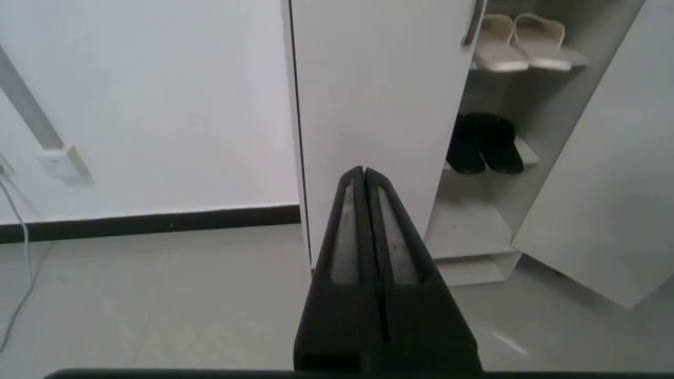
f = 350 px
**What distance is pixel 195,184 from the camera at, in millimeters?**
The depth is 822 mm.

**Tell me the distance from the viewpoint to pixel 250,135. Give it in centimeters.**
The depth is 74.9 cm.

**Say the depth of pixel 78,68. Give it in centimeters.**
Its depth is about 62.5 cm.

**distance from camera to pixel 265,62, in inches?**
Close to 25.6 in.

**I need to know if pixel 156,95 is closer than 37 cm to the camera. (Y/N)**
N

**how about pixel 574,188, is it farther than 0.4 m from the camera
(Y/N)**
Y

